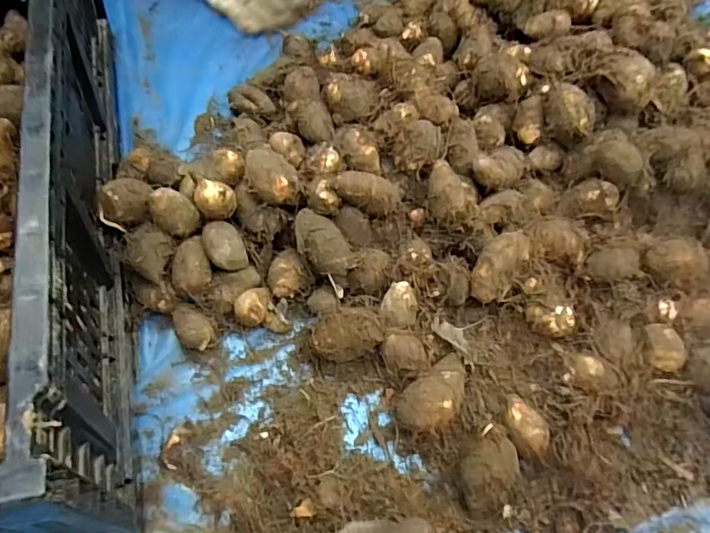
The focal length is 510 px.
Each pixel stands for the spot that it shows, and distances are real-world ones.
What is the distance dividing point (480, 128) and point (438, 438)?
0.305 metres

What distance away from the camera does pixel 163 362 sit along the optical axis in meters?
0.435

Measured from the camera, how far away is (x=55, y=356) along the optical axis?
0.722 ft

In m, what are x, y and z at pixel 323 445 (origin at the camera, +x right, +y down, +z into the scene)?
(-0.025, 0.139, 0.393)

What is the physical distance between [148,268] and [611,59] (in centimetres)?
46.9

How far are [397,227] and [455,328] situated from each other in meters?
0.105

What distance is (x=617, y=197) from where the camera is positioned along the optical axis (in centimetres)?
47.6

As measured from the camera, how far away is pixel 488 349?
0.449 meters

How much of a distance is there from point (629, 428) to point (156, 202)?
43.0 cm

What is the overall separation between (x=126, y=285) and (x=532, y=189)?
388 mm

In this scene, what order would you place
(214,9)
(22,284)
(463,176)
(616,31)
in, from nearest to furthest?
(22,284)
(463,176)
(616,31)
(214,9)

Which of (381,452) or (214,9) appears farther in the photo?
(214,9)

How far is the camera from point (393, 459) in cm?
40.7

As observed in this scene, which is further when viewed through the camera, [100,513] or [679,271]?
[679,271]

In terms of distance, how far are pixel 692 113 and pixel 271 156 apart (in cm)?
42.3

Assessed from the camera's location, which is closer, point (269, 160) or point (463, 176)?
point (269, 160)

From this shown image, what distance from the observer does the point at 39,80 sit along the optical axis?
0.934 feet

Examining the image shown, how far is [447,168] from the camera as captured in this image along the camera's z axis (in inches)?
18.09

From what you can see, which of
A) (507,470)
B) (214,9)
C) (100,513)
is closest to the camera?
(100,513)

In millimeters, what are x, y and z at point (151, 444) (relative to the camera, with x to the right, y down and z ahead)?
(-166, 145, 400)

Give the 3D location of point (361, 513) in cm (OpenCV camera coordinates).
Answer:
(0.4, 18.0, 37.0)

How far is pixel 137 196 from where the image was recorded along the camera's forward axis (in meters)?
0.427

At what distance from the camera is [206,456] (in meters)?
0.399
